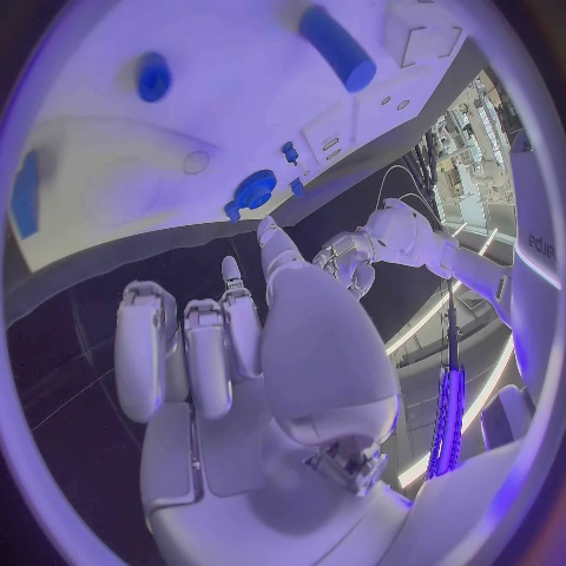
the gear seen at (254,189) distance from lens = 18.6 cm.
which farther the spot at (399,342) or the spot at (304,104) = The spot at (399,342).
